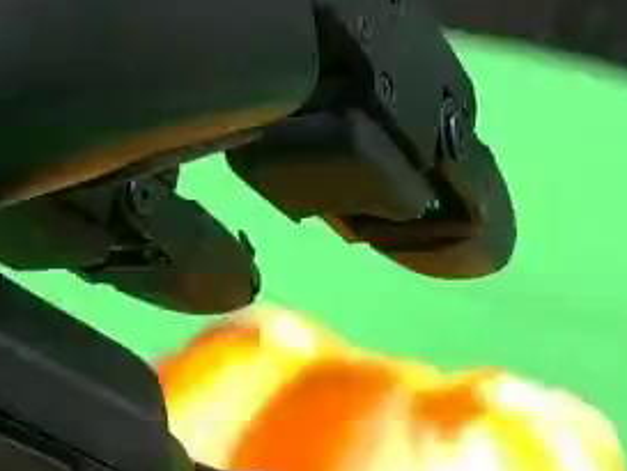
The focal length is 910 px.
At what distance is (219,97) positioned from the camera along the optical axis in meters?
0.082

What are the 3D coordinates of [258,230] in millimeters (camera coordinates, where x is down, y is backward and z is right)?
(-1, -338, -20)

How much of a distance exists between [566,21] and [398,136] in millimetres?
961

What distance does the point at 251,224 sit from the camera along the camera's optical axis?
342mm

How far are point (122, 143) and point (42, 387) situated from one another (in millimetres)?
27

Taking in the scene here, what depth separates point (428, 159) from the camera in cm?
12.8

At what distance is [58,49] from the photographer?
2.68 inches

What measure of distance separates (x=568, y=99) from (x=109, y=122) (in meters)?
0.472

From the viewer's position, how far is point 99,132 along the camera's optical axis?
7.2 cm

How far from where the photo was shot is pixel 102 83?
0.233 feet

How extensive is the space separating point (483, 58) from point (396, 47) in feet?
1.552

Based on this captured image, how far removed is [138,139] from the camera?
0.249 ft

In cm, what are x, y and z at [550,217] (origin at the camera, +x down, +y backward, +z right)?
(-0.7, -36.6, 9.5)

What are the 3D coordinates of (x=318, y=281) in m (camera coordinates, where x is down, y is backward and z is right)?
(0.016, -0.305, 0.002)

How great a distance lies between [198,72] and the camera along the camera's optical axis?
79 mm

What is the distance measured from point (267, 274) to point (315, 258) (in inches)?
0.85

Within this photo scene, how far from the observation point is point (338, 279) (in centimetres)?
30.8
